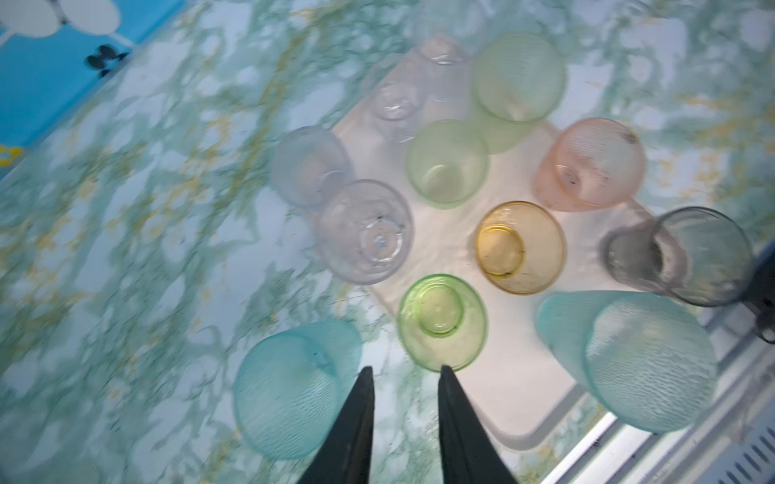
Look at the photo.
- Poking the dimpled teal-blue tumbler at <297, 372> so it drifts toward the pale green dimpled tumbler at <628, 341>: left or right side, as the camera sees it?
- left
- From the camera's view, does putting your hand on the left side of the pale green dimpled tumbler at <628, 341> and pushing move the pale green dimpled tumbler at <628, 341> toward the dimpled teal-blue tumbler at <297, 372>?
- no
